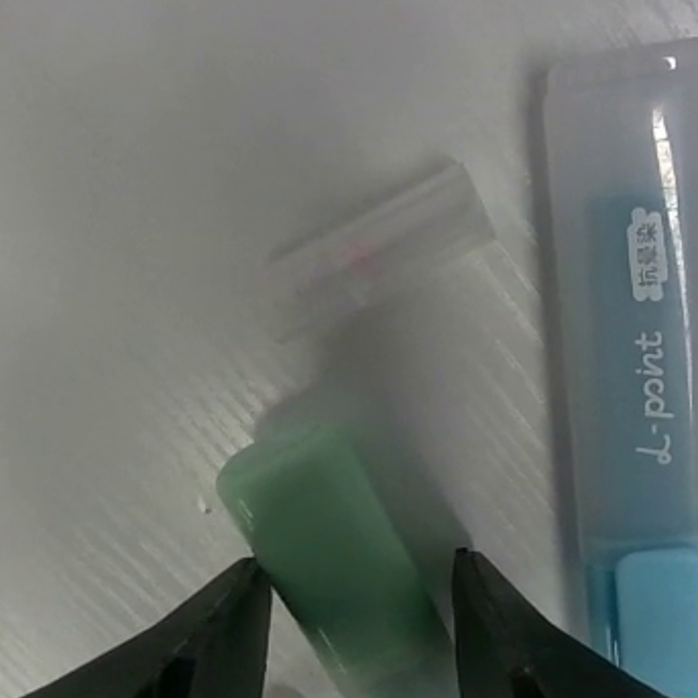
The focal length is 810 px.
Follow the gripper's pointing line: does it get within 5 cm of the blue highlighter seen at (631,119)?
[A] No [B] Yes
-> A
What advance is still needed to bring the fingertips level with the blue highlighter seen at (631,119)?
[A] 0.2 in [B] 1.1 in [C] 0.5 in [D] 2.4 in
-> B
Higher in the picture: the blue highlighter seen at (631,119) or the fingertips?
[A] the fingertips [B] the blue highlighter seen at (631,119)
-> B
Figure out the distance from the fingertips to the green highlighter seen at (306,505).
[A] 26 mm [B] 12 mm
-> A
